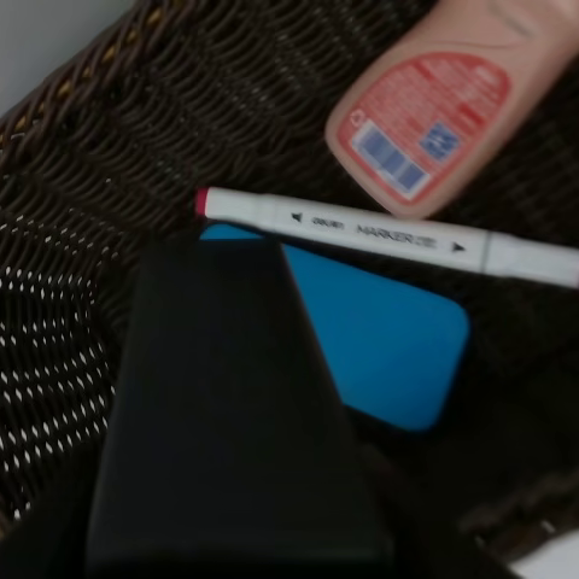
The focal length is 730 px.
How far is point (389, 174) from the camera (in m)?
0.266
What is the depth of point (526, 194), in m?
0.280
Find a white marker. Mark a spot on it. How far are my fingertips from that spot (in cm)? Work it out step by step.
Where the fingertips would meet: at (224, 473), depth: about 12.4 cm
White marker: at (379, 229), depth: about 27.9 cm
Ahead = object depth - fingertip depth = 27.9 - 12.4 = 15.5 cm
Right of the fingertips: about 6.3 cm
Down from the fingertips: about -5.5 cm
Straight-line distance = sqrt(ahead^2 + right^2 + down^2) = sqrt(15.5^2 + 6.3^2 + (-5.5)^2) = 17.6 cm
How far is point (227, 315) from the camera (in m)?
0.131
